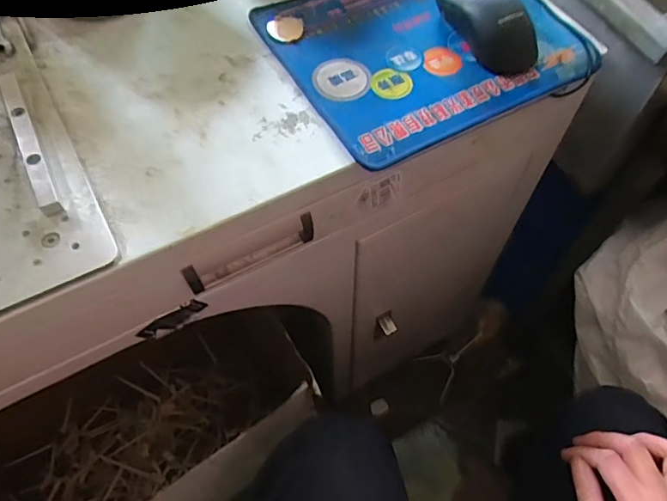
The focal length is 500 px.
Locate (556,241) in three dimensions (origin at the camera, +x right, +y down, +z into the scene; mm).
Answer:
(363, -14, 792)

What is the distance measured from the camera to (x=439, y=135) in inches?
15.84

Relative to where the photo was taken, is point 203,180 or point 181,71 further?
point 181,71

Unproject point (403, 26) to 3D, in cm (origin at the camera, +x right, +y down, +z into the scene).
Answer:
(6.5, -20.7, 47.2)

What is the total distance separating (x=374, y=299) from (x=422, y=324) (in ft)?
0.94

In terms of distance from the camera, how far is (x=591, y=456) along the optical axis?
16.09 inches

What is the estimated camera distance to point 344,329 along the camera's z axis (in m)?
0.66

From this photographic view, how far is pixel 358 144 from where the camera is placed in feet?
1.29

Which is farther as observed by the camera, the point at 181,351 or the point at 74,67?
the point at 181,351

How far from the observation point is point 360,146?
393 mm

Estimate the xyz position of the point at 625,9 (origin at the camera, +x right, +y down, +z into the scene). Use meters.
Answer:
(0.270, -0.223, 0.456)

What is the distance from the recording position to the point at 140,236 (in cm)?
35.7

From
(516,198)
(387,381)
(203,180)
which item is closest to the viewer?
(203,180)

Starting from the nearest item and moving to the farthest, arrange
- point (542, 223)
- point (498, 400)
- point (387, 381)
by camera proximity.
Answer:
point (542, 223) < point (498, 400) < point (387, 381)

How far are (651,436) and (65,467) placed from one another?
80.3 centimetres

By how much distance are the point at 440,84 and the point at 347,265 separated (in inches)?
7.77

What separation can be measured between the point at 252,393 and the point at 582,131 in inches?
25.75

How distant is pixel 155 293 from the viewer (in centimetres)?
39.4

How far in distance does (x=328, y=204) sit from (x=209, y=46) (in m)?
0.18

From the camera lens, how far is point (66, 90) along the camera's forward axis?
1.397ft

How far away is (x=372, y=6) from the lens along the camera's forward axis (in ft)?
1.59

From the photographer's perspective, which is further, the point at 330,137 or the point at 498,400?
the point at 498,400

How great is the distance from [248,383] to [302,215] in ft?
1.80
